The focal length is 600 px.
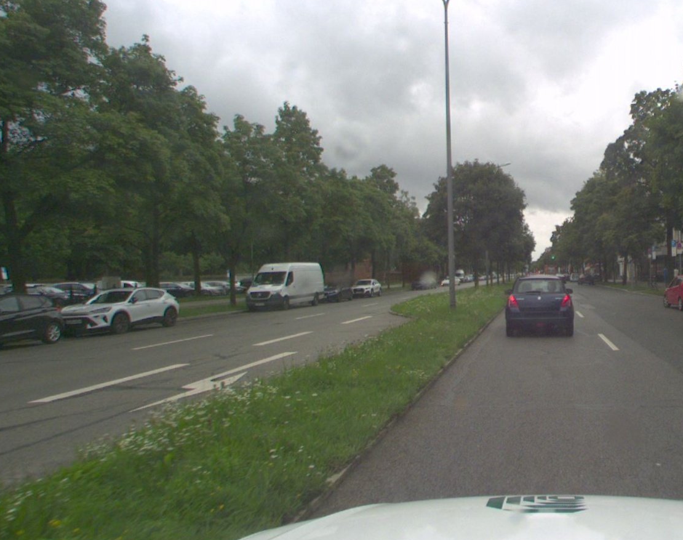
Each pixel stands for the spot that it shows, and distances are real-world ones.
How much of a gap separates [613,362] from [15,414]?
8142 millimetres

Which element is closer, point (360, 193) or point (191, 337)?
point (191, 337)

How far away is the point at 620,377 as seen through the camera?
305 inches

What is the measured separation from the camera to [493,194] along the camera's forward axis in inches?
1443

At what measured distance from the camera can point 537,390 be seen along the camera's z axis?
24.1 ft

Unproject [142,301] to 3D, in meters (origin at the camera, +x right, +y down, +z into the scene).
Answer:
(-6.31, 1.06, 23.64)

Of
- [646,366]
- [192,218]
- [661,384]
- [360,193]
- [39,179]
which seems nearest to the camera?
[661,384]

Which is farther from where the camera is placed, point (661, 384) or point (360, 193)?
point (360, 193)

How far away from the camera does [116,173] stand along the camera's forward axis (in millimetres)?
21964

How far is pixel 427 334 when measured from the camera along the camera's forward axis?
1129 centimetres

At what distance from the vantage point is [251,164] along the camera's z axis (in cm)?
3609

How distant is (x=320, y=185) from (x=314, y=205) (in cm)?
156

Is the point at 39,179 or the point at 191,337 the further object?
the point at 39,179

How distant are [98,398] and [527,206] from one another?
3347cm

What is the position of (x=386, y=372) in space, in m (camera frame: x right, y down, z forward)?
(0.62, 1.28, 7.77)

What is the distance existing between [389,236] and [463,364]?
154 ft

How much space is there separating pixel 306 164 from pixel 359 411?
3733 centimetres

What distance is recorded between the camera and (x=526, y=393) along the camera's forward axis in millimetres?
7199

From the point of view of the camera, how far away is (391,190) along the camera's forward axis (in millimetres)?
63391

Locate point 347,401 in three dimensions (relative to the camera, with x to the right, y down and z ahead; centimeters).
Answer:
(12, 126, 607)

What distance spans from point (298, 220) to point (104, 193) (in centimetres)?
1982

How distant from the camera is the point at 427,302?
25.2m

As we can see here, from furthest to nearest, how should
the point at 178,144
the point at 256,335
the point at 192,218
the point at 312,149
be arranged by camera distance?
the point at 312,149 > the point at 192,218 > the point at 178,144 > the point at 256,335
